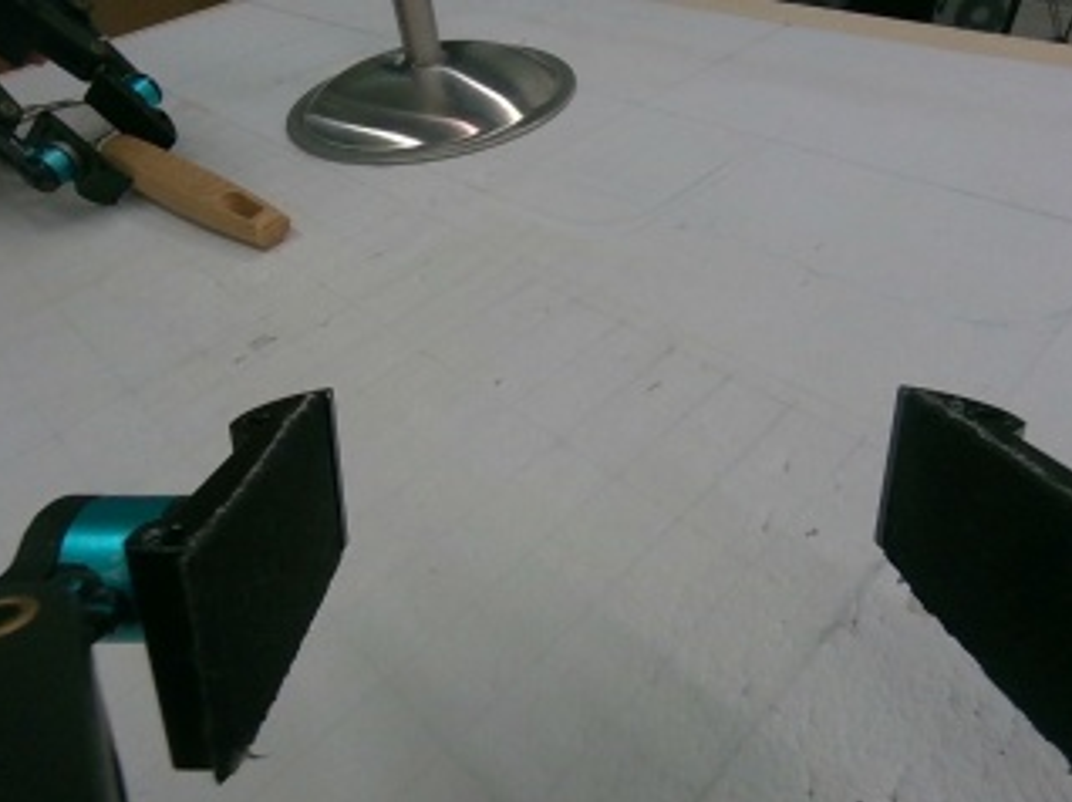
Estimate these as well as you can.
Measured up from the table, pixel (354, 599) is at 0mm.
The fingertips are 57mm off the table.
